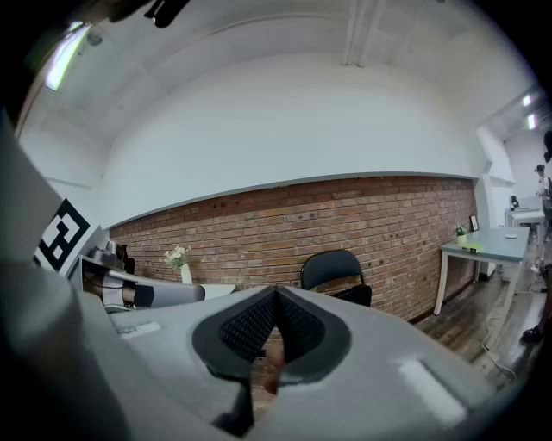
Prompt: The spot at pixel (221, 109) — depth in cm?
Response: 82.4 cm

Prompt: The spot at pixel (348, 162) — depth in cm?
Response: 74.1 cm

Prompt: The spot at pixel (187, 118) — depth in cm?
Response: 85.3 cm

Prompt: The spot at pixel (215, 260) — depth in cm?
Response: 95.3 cm

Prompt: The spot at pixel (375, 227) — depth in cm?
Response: 83.7 cm

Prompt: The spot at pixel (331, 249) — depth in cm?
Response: 86.6 cm

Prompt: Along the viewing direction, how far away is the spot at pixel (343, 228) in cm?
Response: 86.4 cm

